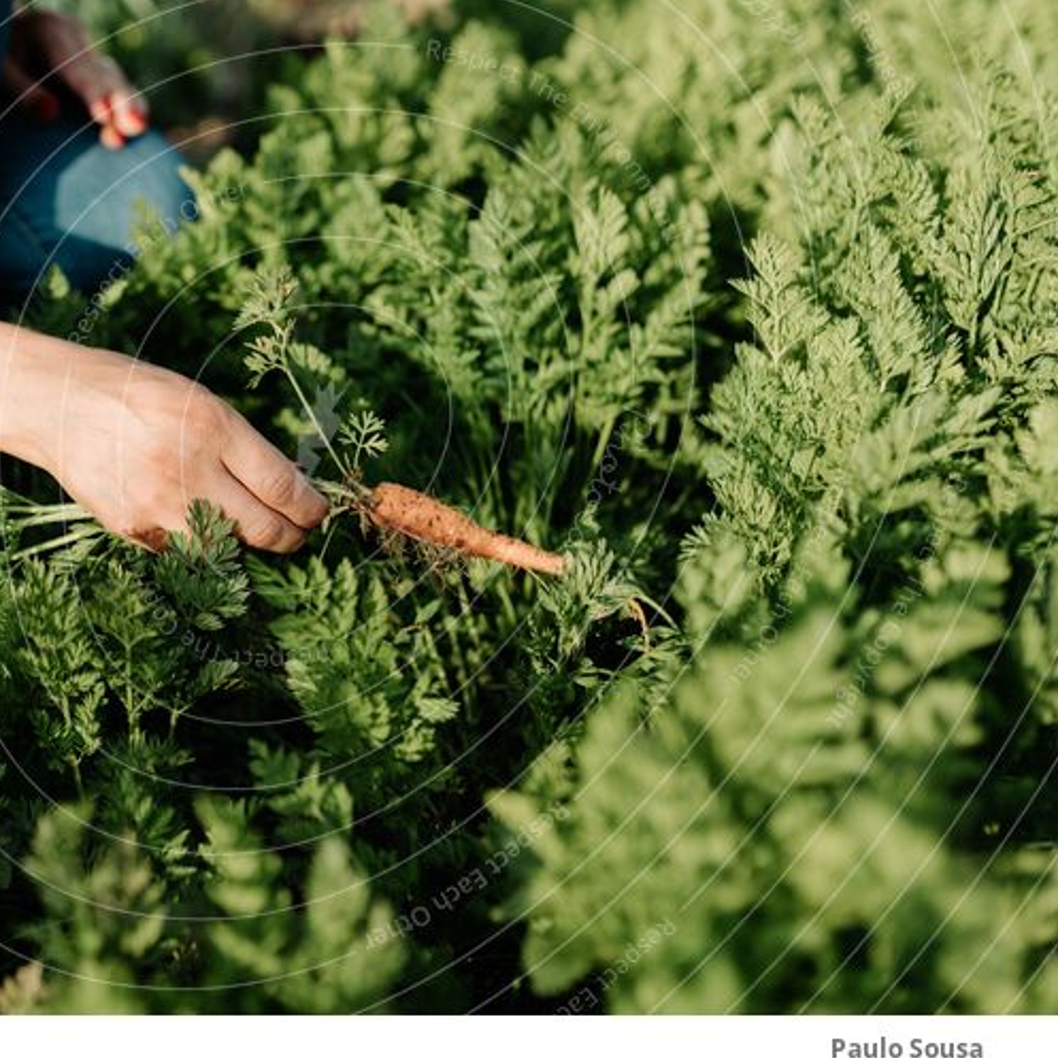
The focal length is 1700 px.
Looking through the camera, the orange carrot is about 0.732 meters away.
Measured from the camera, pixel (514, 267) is 0.780 meters away.
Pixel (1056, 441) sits 0.628 meters from the camera.
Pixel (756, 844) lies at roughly 0.551 meters from the camera.
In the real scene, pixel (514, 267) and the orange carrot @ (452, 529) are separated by 0.133 meters, point to point.
